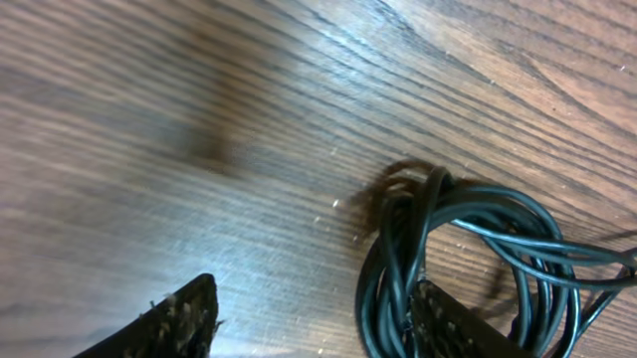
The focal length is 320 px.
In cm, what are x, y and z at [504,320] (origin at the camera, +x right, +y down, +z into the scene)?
(10.1, 7.7, 17.6)

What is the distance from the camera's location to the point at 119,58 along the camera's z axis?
110mm

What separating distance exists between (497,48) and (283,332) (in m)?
0.157

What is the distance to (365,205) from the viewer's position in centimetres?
14.2

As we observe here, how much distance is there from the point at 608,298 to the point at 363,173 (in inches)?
6.47

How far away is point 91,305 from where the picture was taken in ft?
0.446

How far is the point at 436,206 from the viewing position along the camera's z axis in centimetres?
12.9

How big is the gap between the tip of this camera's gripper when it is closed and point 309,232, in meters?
0.047

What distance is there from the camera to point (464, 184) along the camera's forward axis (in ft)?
0.479

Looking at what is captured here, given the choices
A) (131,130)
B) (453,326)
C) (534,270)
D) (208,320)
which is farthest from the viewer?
(534,270)

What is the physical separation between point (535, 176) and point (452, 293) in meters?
0.070

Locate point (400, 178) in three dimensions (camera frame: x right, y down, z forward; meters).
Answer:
(0.035, 0.000, 0.140)

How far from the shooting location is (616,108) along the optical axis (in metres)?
0.147

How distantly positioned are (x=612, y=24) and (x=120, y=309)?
0.241m

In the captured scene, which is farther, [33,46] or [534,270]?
[534,270]

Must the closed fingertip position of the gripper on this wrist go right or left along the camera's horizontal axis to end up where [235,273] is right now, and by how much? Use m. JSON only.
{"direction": "left", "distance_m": 0.036}

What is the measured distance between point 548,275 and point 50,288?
0.217m

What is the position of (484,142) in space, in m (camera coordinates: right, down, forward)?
(0.072, -0.016, 0.141)

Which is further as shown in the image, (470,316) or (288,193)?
(288,193)

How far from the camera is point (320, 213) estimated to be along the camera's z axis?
140 millimetres

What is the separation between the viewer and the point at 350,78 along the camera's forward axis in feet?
0.408

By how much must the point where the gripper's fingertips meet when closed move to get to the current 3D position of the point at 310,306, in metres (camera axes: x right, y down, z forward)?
(-0.004, 0.027, 0.058)

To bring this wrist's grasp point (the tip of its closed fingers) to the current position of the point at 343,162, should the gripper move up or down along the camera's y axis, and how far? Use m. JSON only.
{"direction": "up", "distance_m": 0.041}

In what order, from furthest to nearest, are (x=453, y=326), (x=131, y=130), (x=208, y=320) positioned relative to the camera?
(x=131, y=130) → (x=208, y=320) → (x=453, y=326)

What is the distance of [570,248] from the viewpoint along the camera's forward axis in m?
0.142

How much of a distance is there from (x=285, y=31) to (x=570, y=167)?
0.145m
